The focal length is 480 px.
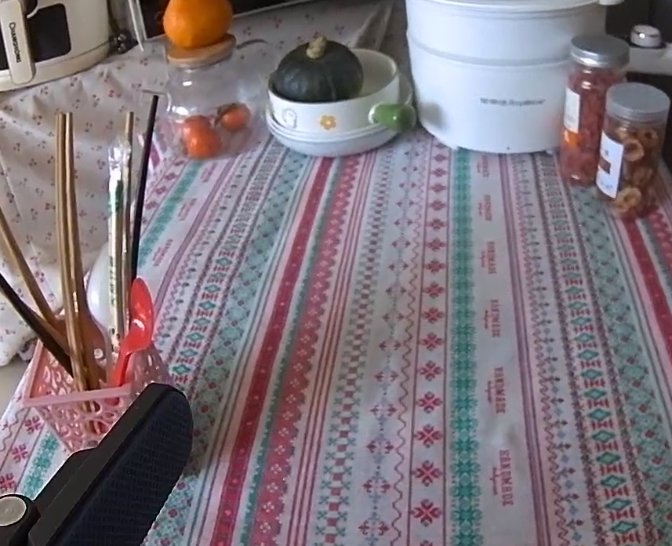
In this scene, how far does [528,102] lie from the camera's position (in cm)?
54.5

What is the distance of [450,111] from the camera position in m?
0.59

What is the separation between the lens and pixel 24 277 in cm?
34.1

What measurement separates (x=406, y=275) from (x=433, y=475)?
194mm

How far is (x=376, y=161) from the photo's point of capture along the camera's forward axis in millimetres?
635

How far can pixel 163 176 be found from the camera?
670 mm

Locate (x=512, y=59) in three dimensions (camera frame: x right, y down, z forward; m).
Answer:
(0.167, -0.206, 0.516)

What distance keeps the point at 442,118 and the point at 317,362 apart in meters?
0.32

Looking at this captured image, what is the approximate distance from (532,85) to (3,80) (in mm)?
717

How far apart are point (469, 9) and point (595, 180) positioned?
0.22m

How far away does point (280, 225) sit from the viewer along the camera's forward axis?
22.56 inches

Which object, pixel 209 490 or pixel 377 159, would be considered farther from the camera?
pixel 377 159

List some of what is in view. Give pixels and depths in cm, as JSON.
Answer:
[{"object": "squash", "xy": [319, 72], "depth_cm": 61.1}, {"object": "white pot", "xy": [503, 65], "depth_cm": 52.4}, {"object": "orange", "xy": [197, 17], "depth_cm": 60.1}]

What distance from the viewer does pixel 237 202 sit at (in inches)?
24.10

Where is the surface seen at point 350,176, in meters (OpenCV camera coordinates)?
(0.015, -0.104, 0.620)

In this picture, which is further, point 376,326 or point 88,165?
point 88,165

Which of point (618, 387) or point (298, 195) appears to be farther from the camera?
point (298, 195)

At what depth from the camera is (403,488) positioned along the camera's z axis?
34.9cm
